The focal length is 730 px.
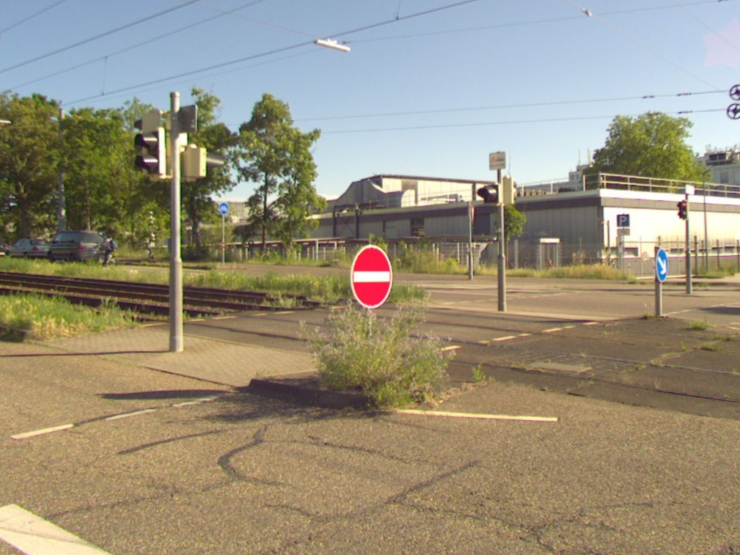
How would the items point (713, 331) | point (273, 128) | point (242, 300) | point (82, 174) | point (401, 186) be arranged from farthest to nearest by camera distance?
point (401, 186), point (82, 174), point (273, 128), point (242, 300), point (713, 331)

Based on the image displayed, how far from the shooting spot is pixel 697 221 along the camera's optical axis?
56.6 m

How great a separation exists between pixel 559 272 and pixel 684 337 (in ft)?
75.5

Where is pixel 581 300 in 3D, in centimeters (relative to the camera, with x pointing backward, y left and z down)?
(-1962, -566, 59)

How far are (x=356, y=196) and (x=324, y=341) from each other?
217 ft

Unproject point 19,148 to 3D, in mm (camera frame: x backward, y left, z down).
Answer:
(-59785, 28688, -10307)

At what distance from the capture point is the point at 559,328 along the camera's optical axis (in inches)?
468

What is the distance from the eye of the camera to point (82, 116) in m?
55.0

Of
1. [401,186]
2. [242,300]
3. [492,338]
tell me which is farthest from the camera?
[401,186]

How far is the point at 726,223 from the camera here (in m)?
59.2

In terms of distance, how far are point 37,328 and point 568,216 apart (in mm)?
44905

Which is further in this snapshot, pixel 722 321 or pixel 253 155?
pixel 253 155

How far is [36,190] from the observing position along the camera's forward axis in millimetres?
62411

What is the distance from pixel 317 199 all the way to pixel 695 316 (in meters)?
33.6

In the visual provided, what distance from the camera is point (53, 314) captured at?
11309mm

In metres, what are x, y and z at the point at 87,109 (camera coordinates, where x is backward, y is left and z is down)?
(-55.00, 21.35, -12.39)

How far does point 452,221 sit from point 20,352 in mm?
52583

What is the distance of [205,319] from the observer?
13.0m

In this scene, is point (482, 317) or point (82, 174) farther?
point (82, 174)

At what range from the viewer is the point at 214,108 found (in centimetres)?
4709

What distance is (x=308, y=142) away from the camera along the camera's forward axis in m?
42.9

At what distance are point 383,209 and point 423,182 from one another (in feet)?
20.3

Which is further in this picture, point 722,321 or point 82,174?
point 82,174
